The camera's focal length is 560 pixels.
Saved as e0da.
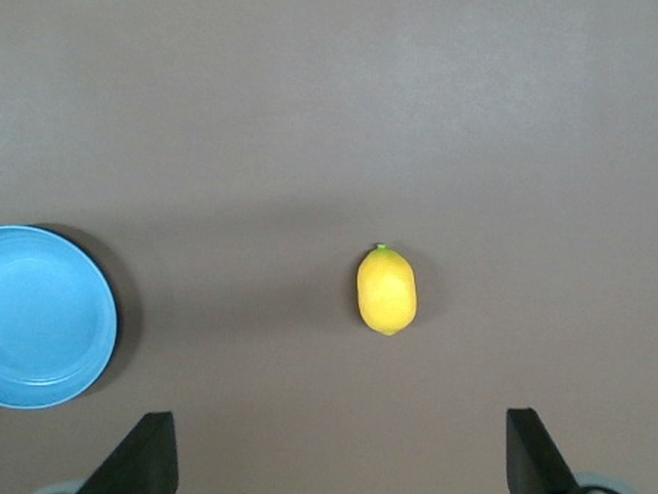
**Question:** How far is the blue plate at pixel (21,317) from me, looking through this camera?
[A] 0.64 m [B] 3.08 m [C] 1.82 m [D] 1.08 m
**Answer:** A

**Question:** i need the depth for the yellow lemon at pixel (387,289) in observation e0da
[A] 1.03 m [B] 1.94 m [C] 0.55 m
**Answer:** C

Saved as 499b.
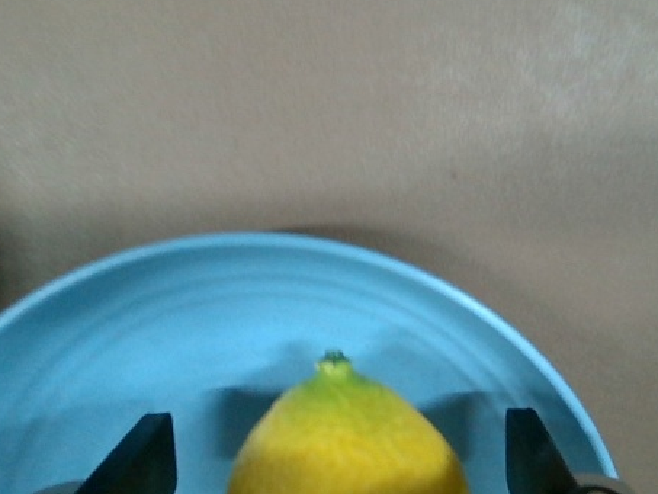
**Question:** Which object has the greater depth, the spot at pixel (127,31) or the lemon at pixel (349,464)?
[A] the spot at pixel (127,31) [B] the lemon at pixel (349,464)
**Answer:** A

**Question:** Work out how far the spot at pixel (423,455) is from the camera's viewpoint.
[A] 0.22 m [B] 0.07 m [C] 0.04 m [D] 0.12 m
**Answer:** D

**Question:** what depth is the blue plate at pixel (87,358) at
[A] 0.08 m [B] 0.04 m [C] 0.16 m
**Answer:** C

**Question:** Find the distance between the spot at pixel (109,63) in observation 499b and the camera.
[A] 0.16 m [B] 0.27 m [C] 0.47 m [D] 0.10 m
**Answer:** A

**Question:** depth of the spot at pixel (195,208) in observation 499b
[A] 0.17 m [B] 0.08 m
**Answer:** A

